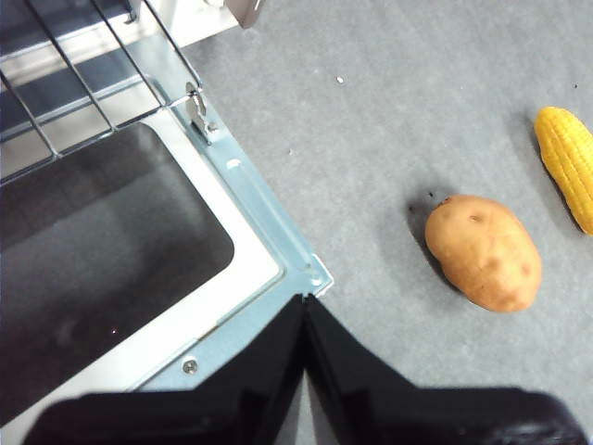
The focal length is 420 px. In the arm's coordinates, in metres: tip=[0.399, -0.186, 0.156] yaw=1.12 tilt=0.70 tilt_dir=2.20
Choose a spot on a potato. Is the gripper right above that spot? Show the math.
Potato: at (485, 249)
Where the gripper would land: (233, 327)
Gap right in the picture: about 0.168 m
Gap up in the picture: about 0.049 m
Picture right, in the arm's axes = (cos(yaw), sin(yaw)) = (cos(1.12), sin(1.12)) = (0.436, 0.900)
Picture up, in the arm's axes = (-sin(yaw), cos(yaw)) = (-0.900, 0.436)
Move = gap right * picture right + gap up * picture up = 0.168 * (0.436, 0.900) + 0.049 * (-0.900, 0.436) = (0.029, 0.173) m
Goal = tip + move = (0.399, -0.186) + (0.029, 0.173) = (0.428, -0.013) m
Length of the move = sqrt(0.029^2 + 0.173^2) = 0.175 m
Lined up (within 0.02 m)? 0.175 >= 0.02, so no
